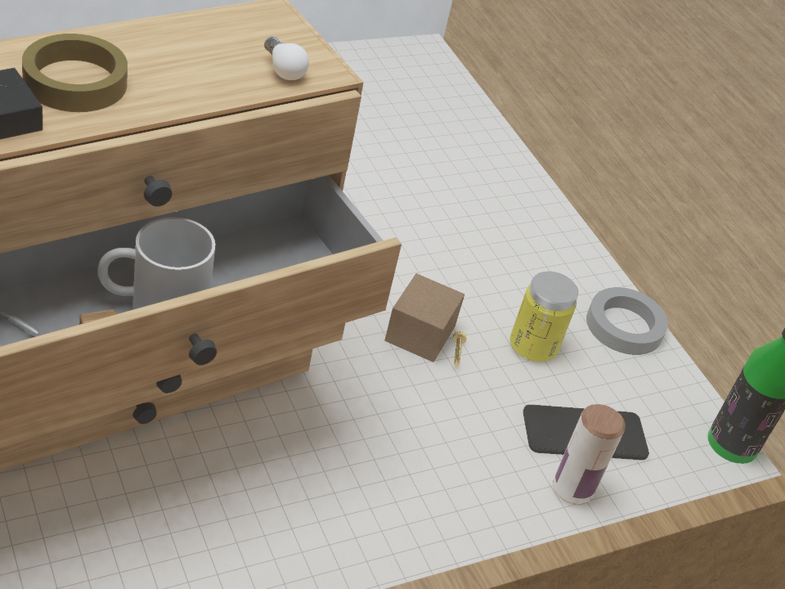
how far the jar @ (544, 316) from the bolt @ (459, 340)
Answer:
0.12 m
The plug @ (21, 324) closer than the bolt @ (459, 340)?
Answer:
yes
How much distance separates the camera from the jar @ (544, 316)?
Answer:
1.59 m
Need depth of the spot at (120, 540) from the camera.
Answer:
1.33 m
